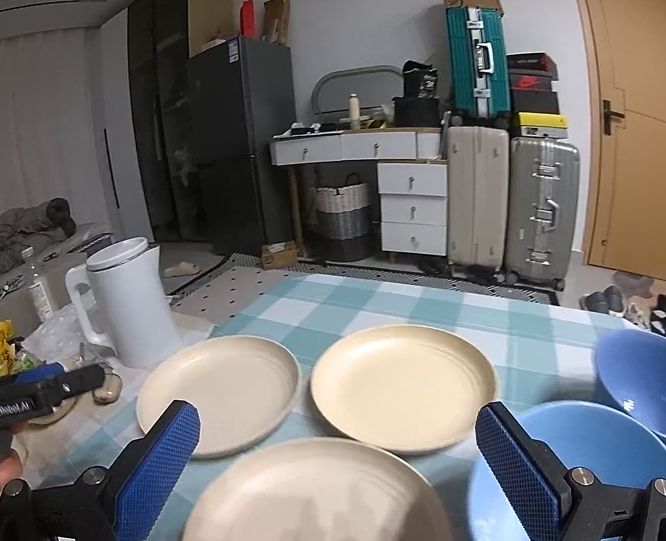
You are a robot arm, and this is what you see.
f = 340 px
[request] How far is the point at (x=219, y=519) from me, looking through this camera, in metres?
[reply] 0.217 metres
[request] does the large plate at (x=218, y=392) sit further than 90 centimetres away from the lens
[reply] no
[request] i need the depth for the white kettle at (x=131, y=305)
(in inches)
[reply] 23.6 inches
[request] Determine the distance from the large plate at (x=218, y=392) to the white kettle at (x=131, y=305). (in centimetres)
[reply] 34.9 centimetres
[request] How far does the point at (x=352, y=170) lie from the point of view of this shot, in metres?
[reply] 2.217 metres
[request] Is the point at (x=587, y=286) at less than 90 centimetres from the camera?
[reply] no
